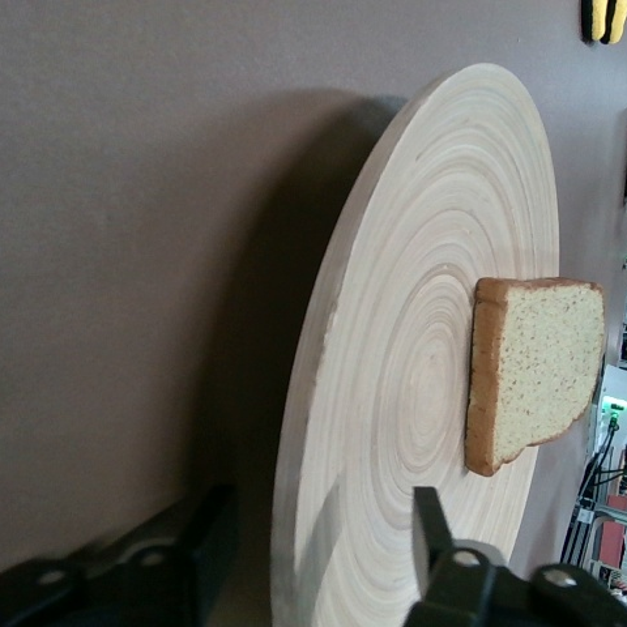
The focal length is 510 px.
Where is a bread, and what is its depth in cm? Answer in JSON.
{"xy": [540, 329], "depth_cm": 30.7}
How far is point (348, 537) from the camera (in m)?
0.181
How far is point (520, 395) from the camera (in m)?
0.305
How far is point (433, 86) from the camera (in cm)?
15.1
